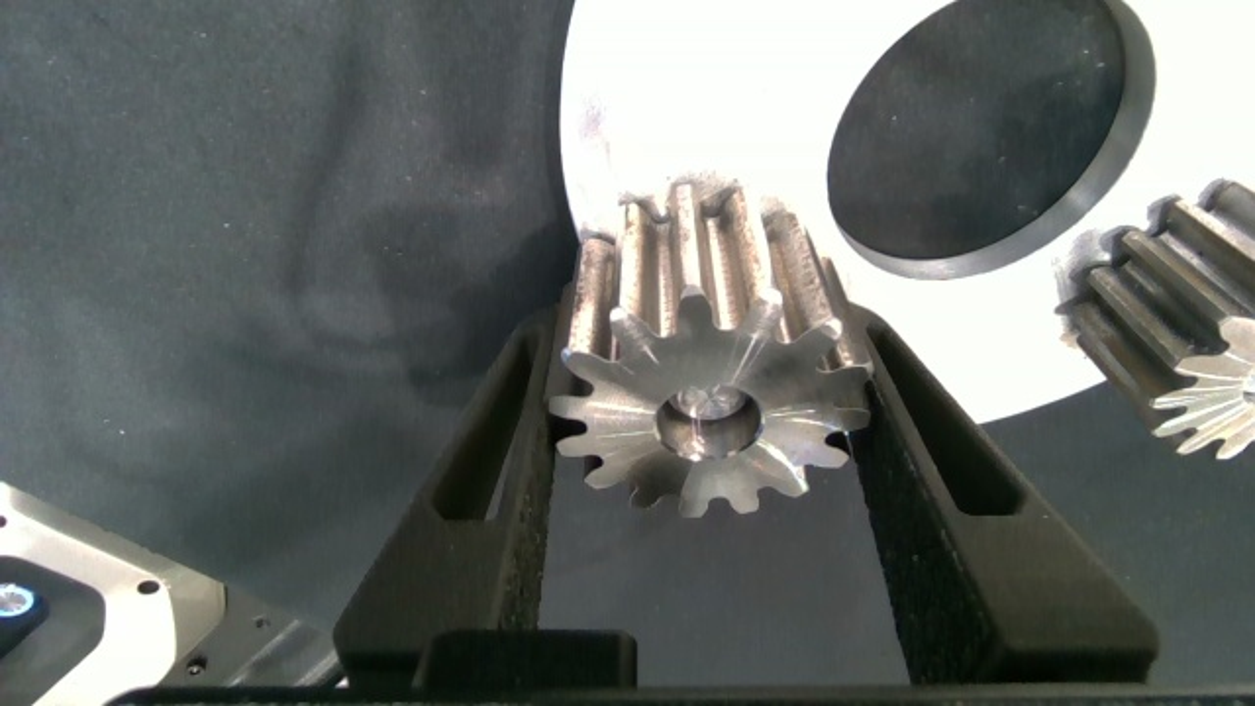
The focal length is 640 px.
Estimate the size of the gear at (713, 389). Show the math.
Physical size ≈ 5.4 cm
Edges: (690, 514), (749, 202)
Size in pixels = √((749 - 690)² + (514 - 202)²) = 318 px
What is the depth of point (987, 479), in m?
0.08
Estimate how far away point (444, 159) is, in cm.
10.9
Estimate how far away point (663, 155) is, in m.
0.10
